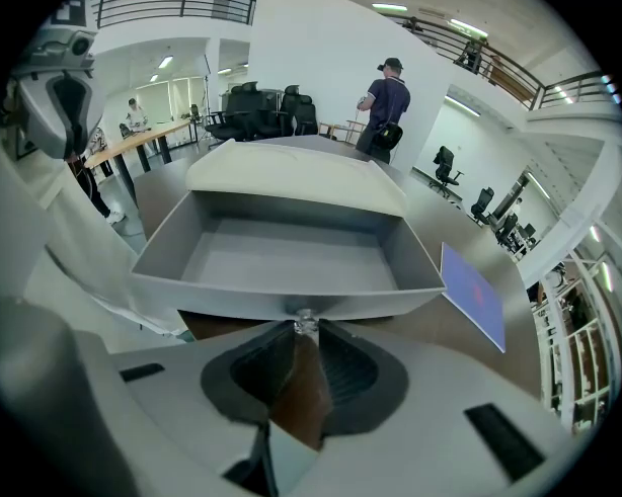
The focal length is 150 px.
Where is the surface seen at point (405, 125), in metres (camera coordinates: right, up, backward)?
(1.339, 1.721, -1.579)

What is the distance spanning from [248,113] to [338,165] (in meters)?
2.554

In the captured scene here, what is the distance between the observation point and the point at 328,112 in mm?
2003

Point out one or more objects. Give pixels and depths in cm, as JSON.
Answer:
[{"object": "small shiny stud", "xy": [305, 320], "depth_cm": 11.2}]

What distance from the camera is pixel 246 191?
0.142 m

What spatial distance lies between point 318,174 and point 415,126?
2530 mm

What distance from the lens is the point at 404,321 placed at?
0.160m

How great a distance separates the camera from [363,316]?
0.437 feet

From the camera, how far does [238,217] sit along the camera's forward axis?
199 millimetres

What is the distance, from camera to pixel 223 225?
0.186 metres

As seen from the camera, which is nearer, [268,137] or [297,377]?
[297,377]

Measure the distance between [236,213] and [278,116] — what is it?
8.809ft

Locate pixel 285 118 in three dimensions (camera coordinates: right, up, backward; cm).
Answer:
(-38.8, 200.8, -190.9)

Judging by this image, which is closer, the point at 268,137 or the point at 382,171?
the point at 382,171

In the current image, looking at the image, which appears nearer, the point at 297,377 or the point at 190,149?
the point at 297,377

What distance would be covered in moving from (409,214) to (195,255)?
0.428 m

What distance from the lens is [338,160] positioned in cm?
22.7

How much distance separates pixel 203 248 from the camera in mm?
158
